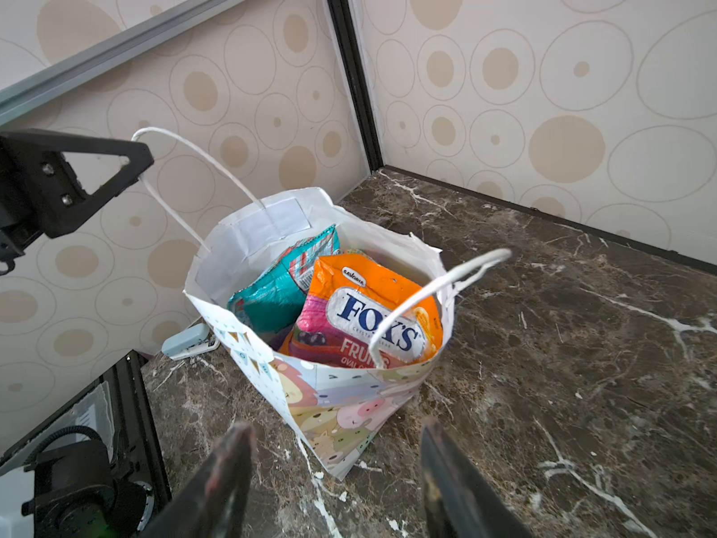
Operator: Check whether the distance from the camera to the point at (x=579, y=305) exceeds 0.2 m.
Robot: yes
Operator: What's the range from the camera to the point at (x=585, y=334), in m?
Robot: I'd say 0.414 m.
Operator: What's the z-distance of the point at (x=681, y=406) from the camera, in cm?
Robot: 34.5 cm or so.
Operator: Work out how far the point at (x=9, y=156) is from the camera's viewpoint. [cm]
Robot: Roughly 17.5 cm.
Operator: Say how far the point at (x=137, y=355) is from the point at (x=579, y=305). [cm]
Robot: The distance is about 80.8 cm.
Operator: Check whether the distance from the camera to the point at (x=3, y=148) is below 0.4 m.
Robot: yes
